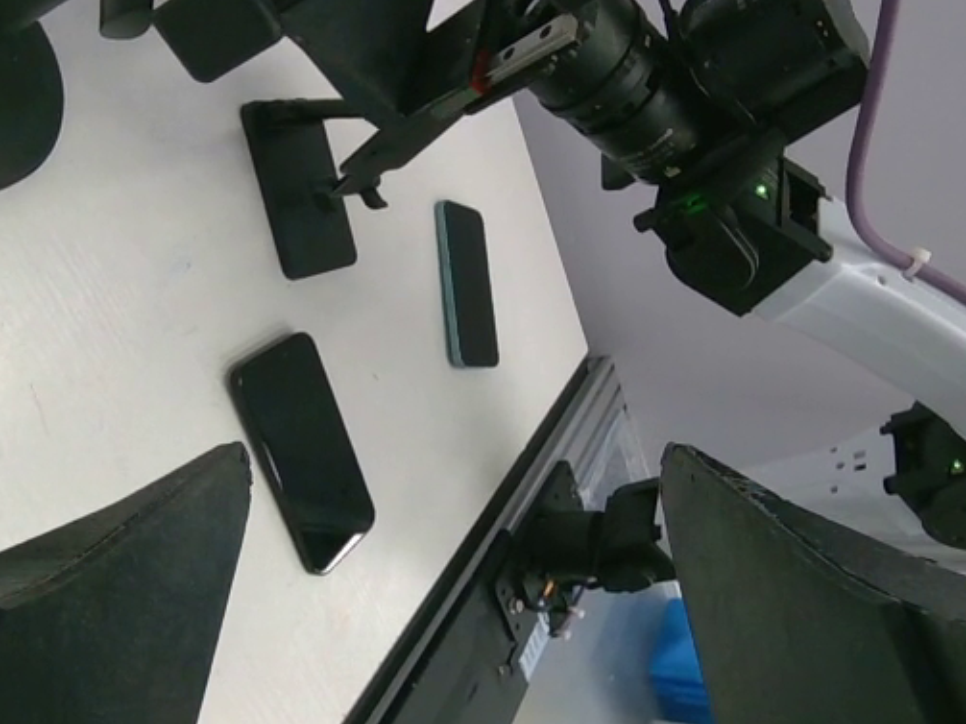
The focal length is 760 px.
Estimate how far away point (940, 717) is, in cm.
6.2
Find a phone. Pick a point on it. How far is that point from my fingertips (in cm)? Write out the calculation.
Where the fingertips would meet: at (452, 458), depth ≈ 14.9 cm
Phone: at (279, 386), depth ≈ 45.8 cm
Forward = object depth − fingertip depth = 45.8 − 14.9 = 30.9 cm
Right of the fingertips ≈ -10.9 cm
Down from the fingertips ≈ -0.8 cm
Distance = √(forward² + right² + down²) = √(30.9² + (-10.9)² + (-0.8)²) = 32.8 cm
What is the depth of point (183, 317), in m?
0.41
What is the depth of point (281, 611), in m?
0.45
